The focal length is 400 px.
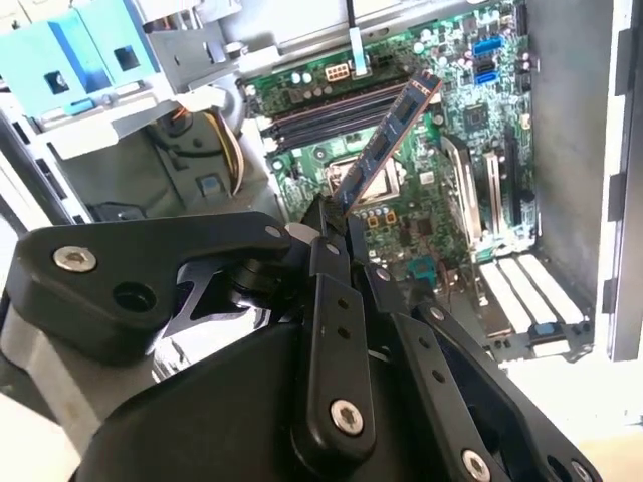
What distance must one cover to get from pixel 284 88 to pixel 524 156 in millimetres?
234

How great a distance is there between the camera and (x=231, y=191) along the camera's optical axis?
389 millimetres

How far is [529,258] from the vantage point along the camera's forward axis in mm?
421

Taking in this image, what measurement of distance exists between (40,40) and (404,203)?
31.3 cm

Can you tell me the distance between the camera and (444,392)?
77mm

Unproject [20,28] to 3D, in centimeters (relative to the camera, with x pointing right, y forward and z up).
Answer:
(-15.3, 20.2, 10.8)

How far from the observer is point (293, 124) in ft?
1.189

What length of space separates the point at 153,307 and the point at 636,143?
10.18 inches

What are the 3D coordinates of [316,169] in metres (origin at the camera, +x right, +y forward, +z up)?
(-0.003, 0.391, 0.070)

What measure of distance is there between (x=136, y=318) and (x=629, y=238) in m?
0.284

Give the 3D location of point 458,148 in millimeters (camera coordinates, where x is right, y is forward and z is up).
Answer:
(109, 313, 73)

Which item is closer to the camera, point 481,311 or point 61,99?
point 61,99

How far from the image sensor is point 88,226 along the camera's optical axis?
0.251ft

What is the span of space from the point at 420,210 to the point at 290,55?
0.194 m

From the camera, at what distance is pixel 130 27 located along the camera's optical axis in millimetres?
198

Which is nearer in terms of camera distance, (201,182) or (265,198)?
(265,198)

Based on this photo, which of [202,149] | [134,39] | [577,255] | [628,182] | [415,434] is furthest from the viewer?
[202,149]

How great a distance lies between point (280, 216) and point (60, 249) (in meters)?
0.353

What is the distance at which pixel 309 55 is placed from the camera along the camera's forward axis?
1.148ft

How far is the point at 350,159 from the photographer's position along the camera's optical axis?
380 mm

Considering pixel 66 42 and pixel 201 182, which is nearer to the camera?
pixel 66 42

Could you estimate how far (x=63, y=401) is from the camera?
63mm

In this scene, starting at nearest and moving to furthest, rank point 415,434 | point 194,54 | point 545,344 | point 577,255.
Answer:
point 415,434, point 194,54, point 545,344, point 577,255
